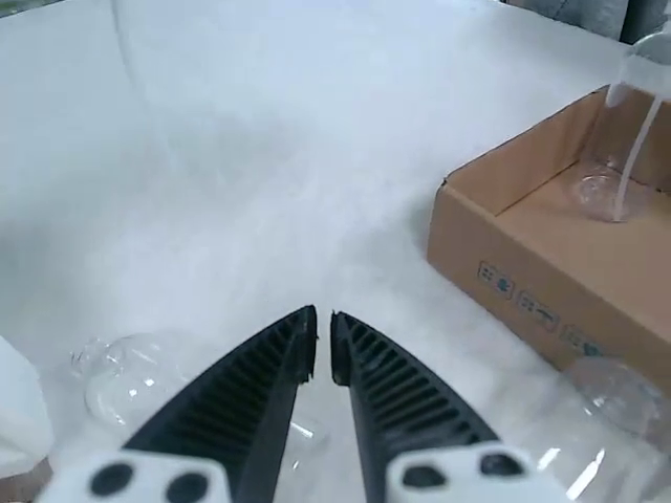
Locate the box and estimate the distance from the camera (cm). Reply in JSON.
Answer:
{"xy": [524, 263], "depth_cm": 21.6}

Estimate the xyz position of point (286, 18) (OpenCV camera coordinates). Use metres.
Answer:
(-0.059, -0.241, 0.490)

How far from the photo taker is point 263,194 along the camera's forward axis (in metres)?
0.31

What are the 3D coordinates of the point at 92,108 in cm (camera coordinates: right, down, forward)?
(-19.7, -11.2, 37.2)

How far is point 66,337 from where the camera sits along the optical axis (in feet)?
0.77

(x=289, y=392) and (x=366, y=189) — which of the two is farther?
(x=366, y=189)

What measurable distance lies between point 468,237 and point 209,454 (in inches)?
7.26

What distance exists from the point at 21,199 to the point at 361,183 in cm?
21.7

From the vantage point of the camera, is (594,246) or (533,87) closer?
(594,246)

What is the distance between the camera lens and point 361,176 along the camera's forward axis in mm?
324

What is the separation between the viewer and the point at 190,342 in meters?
0.23

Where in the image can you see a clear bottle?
(124, 385)

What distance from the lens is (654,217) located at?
305 millimetres

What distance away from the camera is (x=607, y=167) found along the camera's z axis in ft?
1.07

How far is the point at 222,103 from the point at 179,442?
1.121 feet

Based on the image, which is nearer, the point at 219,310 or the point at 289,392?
the point at 289,392

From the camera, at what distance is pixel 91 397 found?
0.22m

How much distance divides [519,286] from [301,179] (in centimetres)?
16.3

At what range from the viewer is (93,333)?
9.30 inches
